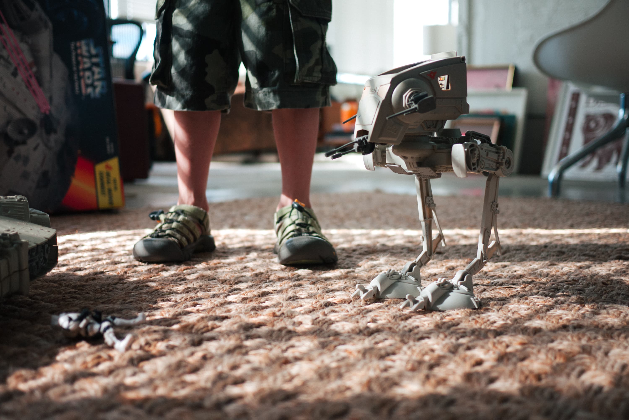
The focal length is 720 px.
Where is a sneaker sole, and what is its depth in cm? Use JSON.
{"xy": [170, 249], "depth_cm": 115.5}
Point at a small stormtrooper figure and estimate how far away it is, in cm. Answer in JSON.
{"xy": [95, 327], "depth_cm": 82.6}
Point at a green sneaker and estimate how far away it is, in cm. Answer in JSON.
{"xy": [175, 235], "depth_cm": 118.6}
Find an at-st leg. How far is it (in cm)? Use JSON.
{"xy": [463, 277], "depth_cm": 95.6}
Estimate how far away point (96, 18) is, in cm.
166.2
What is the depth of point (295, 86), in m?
1.191
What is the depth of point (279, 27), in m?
1.178
